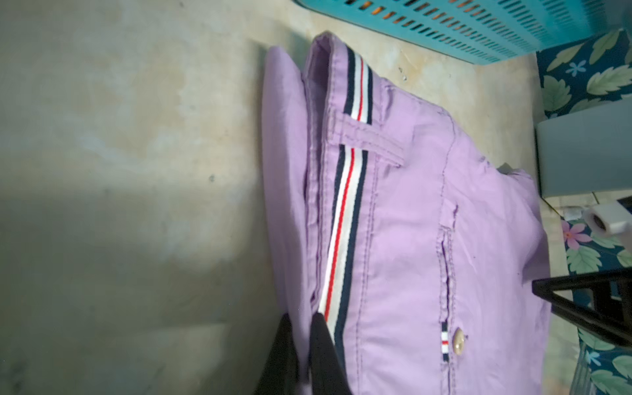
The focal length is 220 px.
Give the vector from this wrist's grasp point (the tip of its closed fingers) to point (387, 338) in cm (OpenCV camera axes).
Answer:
(3.9, 1.6, 1.5)

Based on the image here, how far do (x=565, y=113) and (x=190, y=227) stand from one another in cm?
79.1

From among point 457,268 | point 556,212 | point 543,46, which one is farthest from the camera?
point 556,212

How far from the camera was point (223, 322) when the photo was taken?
83 mm

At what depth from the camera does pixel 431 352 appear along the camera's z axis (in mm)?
126

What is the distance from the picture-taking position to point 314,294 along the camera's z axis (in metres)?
0.09

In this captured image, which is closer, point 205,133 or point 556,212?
point 205,133

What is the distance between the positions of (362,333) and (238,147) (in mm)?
97

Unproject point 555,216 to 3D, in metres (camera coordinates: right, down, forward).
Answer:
(0.485, 0.036, 0.433)

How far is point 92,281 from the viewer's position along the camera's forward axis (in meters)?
0.07

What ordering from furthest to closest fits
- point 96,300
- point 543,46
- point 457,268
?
point 543,46 > point 457,268 > point 96,300

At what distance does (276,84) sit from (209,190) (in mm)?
47

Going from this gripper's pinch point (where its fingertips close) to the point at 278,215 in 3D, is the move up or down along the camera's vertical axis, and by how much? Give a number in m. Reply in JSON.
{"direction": "up", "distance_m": 0.043}

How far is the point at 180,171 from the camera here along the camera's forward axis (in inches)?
3.11

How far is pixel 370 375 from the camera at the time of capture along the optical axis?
10.4cm

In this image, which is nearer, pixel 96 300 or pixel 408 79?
pixel 96 300

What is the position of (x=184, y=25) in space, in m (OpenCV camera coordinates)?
(-0.047, -0.061, 0.083)

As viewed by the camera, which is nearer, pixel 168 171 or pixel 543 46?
pixel 168 171

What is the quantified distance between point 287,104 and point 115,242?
0.07 metres

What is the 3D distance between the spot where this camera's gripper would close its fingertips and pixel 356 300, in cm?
2.4

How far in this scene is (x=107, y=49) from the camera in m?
0.07

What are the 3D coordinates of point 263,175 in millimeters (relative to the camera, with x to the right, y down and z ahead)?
(-20, -9, 95)

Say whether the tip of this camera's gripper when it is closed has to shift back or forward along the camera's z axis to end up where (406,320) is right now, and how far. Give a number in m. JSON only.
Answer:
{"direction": "forward", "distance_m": 0.021}

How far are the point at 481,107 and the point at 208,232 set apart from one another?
1.013 ft

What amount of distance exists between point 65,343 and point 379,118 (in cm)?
13.6

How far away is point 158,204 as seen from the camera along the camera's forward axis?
75 mm

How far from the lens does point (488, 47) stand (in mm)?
197
